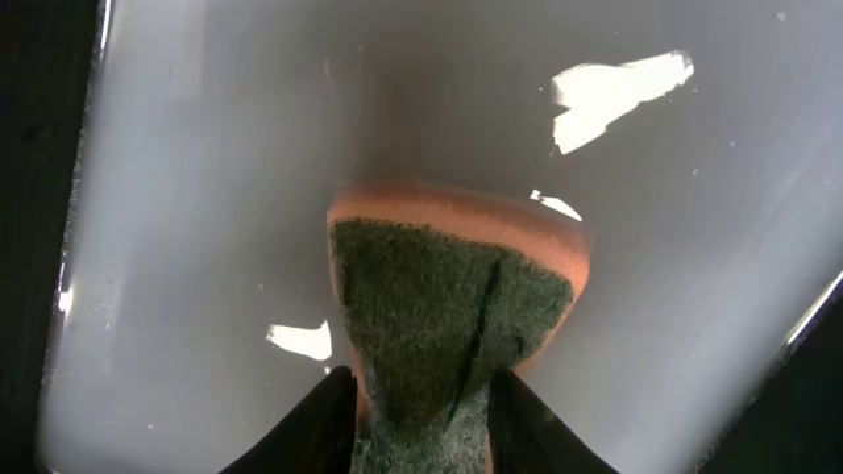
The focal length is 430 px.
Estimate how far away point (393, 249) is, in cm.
7.7
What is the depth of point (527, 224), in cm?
8.9
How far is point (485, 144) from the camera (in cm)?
9.5
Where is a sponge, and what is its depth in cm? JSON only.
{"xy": [461, 269], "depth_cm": 7.6}
